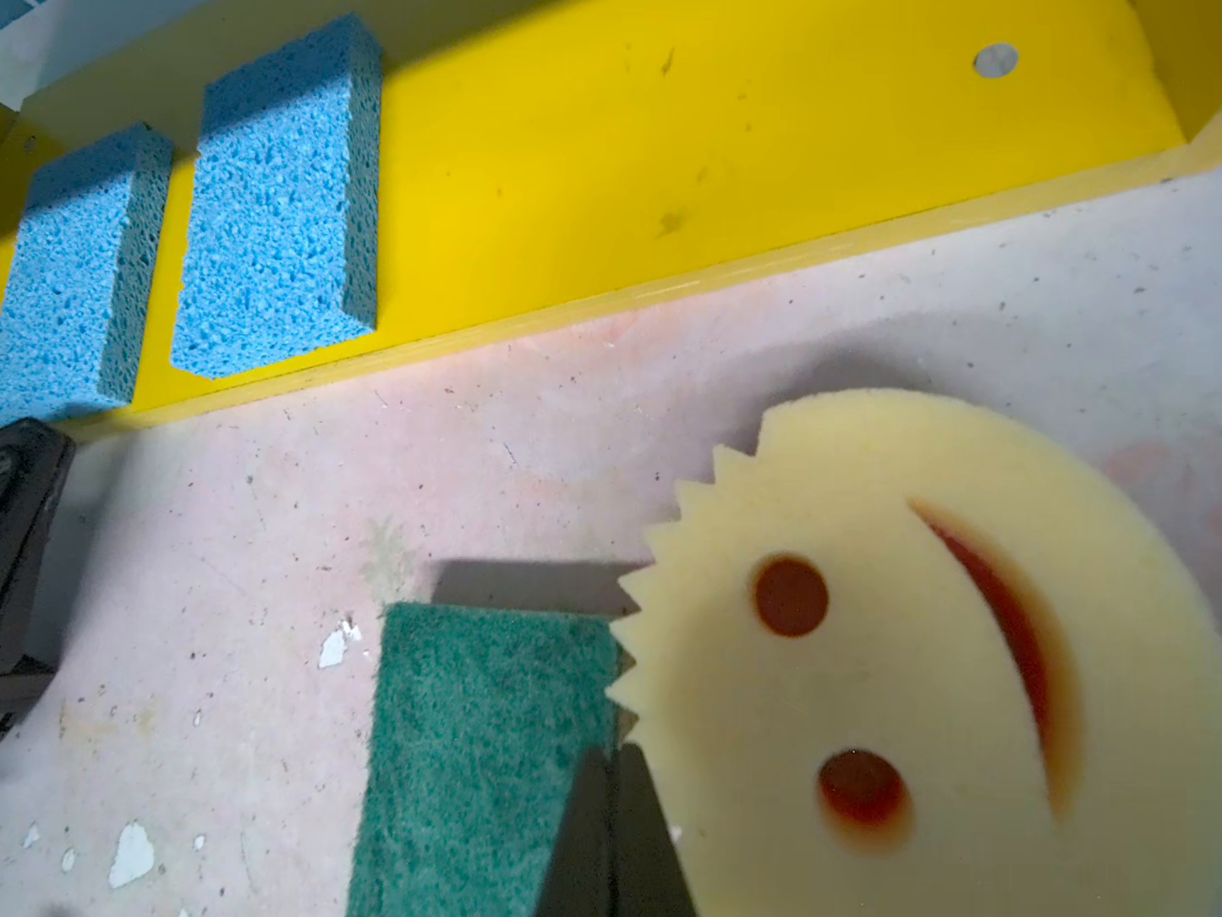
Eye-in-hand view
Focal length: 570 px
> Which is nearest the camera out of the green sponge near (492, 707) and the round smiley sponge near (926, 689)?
the round smiley sponge
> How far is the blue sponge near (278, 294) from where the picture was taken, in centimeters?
19.3 cm
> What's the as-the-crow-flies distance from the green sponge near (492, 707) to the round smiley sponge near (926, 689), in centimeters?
9.9 cm
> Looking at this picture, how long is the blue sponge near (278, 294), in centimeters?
11.9 cm
